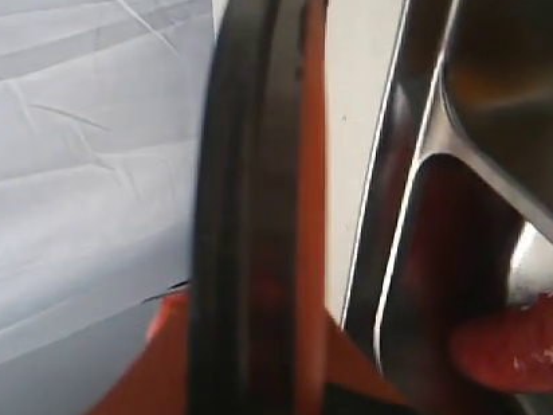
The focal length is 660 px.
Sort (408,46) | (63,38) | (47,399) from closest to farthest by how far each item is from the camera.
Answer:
(408,46), (63,38), (47,399)

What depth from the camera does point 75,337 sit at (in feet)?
3.256

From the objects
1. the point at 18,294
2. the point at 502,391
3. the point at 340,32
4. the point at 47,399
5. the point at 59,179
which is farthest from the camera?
the point at 47,399

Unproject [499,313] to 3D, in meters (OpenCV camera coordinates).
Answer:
(0.079, 0.037, 0.246)

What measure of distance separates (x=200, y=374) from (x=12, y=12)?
56.2cm

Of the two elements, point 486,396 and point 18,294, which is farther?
point 18,294

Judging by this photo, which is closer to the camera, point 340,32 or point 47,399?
point 340,32

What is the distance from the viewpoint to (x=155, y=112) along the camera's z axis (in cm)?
64.3

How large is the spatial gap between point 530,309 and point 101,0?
1.570 feet

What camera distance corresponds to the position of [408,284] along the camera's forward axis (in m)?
0.253

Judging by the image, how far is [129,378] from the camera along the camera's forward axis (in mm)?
86

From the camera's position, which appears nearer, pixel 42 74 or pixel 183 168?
pixel 42 74

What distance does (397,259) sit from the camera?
24.4 centimetres

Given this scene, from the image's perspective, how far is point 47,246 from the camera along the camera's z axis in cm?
66.7

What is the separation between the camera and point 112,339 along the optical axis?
1035 millimetres

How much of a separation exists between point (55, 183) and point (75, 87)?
0.099 metres

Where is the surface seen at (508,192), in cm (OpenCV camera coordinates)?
(6.1, -0.4, 18.1)

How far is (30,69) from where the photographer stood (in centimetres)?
58.1

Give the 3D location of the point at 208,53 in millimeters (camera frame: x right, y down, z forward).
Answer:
(-66, -150, 631)

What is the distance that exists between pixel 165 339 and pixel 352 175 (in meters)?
0.281

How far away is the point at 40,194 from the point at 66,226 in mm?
45

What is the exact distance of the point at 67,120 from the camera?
614 mm

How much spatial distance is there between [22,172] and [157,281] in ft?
0.763
